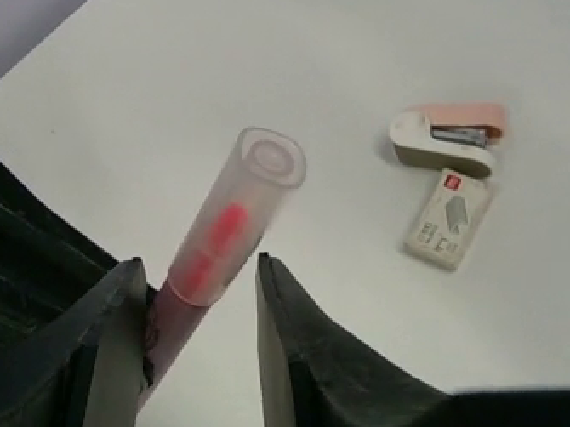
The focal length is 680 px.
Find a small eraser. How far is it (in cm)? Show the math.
Location: (443, 233)
Opposite edges: (429, 258), (469, 178)
Size in pixels = sqrt((469 - 429)^2 + (258 - 178)^2) = 89 px
Actual size ≈ 5.3 cm
Distance = focal length * actual size / size in pixels = 680 * 5.3 / 89 = 40.5 cm
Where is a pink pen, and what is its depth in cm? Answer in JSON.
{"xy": [184, 293], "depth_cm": 13.9}
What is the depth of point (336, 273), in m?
0.41
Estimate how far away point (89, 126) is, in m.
0.56
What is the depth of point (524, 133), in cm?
40.3
